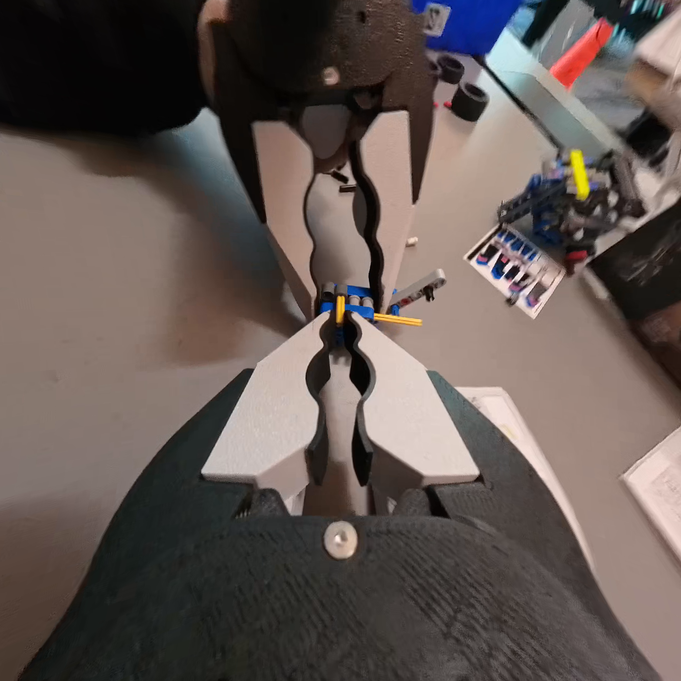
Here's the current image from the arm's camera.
Query: does the camera sit more than 43 centimeters from the part-built model at (575, 206)
Answer in JSON.
Result: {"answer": false}
Query: How far is the assembly at (353, 300) located from the part-built model at (575, 206), in centimeters? Roughly is fine. Answer in JSON.
Result: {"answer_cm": 24}
Query: How far would I have to move to get from the spot at pixel (344, 510) to the black box at (644, 265) in a straight line, in centimeters? Roughly is fine. Answer in JSON.
Result: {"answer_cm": 32}
Query: distance from camera to the spot at pixel (587, 43), in centimeters? Roughly is fine. Answer in JSON.
Result: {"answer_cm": 224}
Query: What's the 3D distance the spot at pixel (604, 172) to the spot at pixel (587, 43), in centimeters? Roughly is fine. Answer in JSON.
Result: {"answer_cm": 342}
Query: What's the camera depth reading for the spot at pixel (61, 325), in centimeters? Roughly is fine. Answer in JSON.
Result: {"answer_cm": 15}
Query: How much distance lies between the spot at pixel (50, 380) and the spot at pixel (82, 568), point to point, in centimeters? Roughly is fine. Answer in JSON.
Result: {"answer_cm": 9}
Query: Estimate depth: the black box at (644, 265). Use centimeters. Roughly is fine. Answer in JSON.
Result: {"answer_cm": 24}
